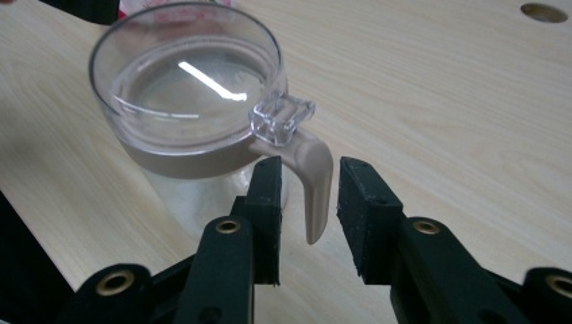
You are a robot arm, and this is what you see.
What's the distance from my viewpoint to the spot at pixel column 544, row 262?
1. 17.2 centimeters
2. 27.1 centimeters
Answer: 1
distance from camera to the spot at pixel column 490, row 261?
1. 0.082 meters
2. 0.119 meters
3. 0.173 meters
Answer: 3
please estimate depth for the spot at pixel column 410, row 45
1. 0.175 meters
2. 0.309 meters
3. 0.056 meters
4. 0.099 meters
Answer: 2
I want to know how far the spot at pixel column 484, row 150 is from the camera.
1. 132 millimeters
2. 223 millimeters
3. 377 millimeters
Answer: 2
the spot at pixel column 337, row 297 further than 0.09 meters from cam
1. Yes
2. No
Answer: 1
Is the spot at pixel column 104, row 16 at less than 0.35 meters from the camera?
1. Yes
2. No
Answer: 1
